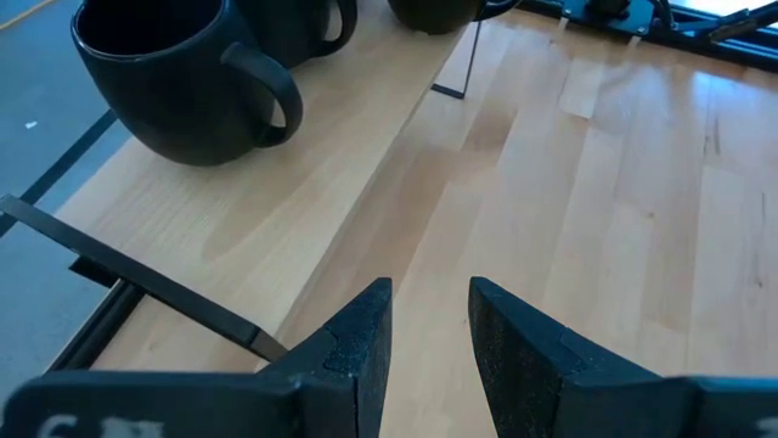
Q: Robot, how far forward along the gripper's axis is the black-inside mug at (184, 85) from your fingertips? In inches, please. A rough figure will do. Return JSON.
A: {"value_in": 5}
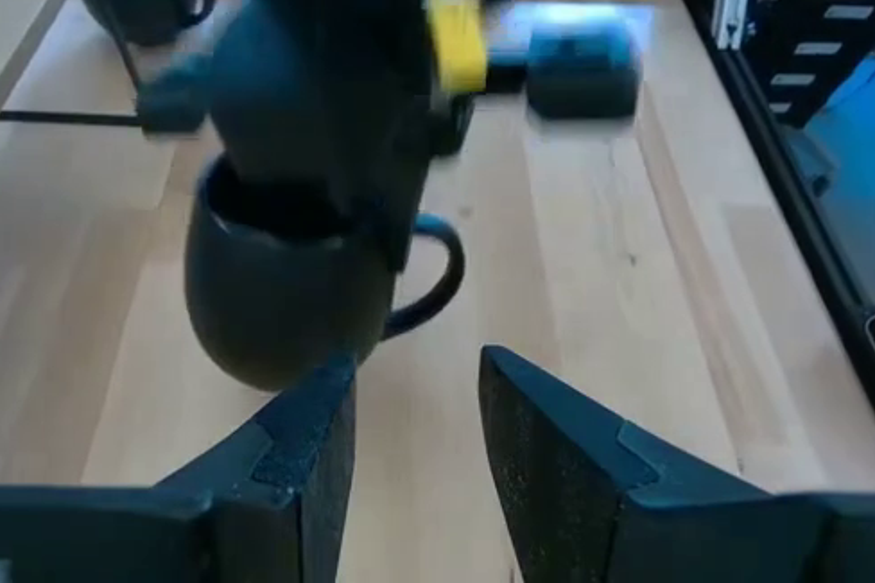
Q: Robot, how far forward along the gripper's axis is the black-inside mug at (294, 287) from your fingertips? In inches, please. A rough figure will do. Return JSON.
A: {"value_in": 5}
